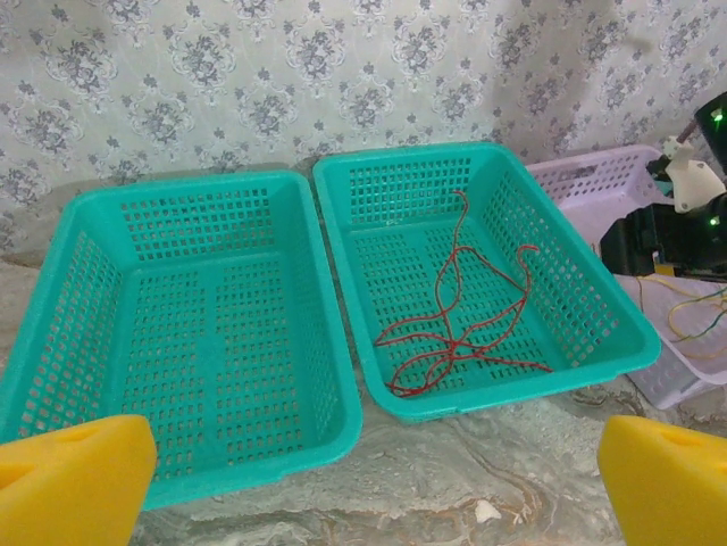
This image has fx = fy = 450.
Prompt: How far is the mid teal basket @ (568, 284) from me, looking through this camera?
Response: 472 millimeters

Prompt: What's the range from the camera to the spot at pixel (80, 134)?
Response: 481 millimeters

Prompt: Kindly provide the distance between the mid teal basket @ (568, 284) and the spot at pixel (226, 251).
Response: 406 millimeters

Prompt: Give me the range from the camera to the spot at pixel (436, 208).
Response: 629 millimeters

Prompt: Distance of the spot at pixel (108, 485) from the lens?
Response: 80 millimeters

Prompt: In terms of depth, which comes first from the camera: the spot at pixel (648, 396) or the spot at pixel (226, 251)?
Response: the spot at pixel (648, 396)

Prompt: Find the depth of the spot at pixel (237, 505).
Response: 378 millimeters

